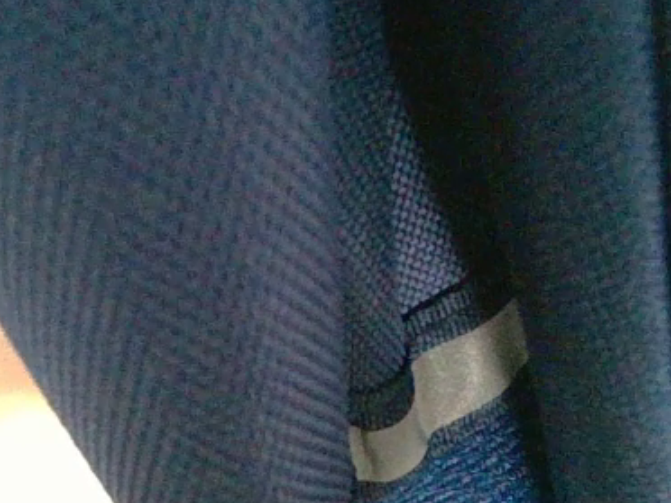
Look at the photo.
camera range to the surface at column 495, row 359	9 cm
the surface at column 415, row 444 camera range	9 cm
the surface at column 170, row 449 depth from viewpoint	6 cm
camera range to the surface at column 255, row 437	6 cm
